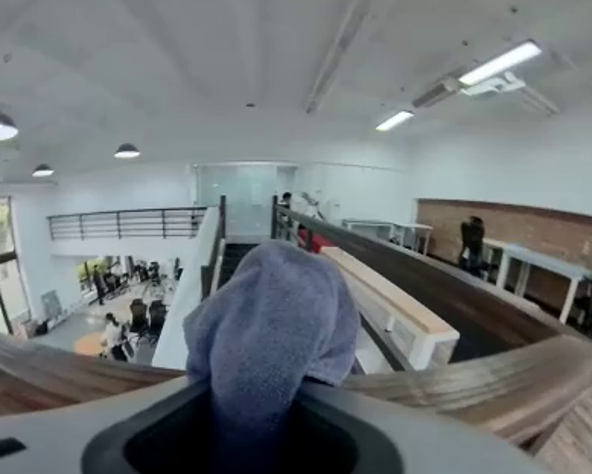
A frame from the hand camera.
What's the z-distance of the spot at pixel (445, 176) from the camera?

Approximately 4.93 m.

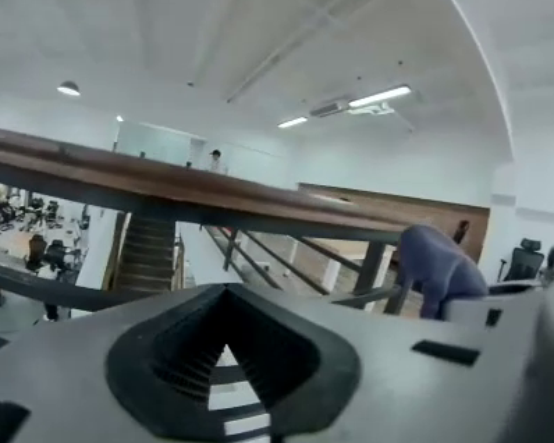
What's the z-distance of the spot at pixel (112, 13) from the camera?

Approximately 1.77 m.

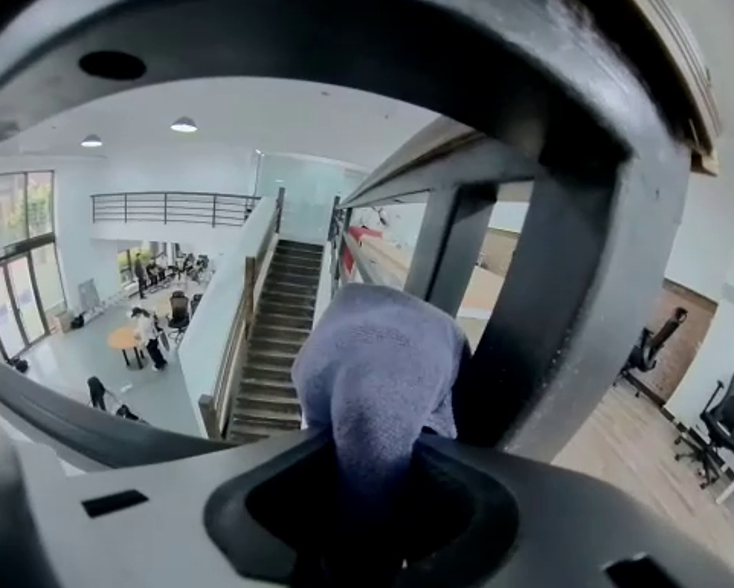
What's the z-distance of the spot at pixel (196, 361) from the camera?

Approximately 2.27 m.

